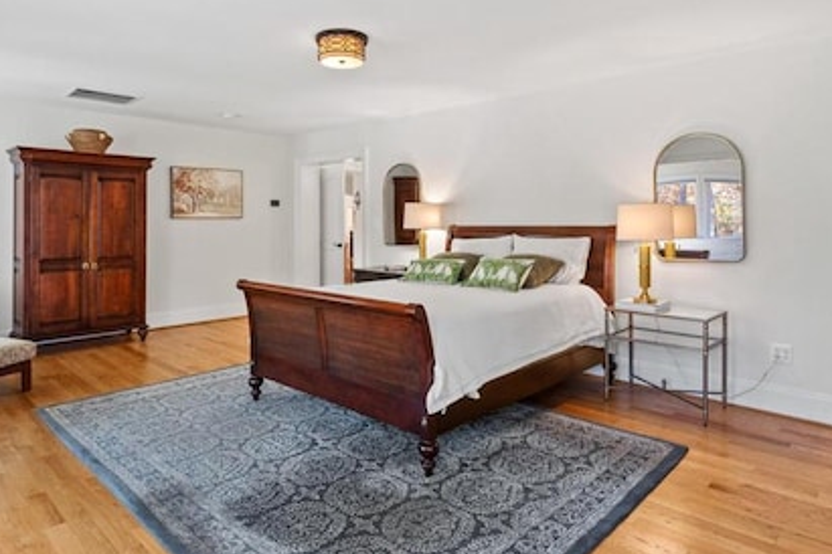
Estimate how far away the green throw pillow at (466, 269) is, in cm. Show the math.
Edges: (438, 253), (468, 278)
Physical size ≈ 29.8 cm
Size in the image = √((468 − 438)² + (278 − 253)²) = 39 px
Focal length ≈ 590 px
Depth = focal length × physical size ÷ size in the image = 590 × 29.8 ÷ 39 = 450.8 cm
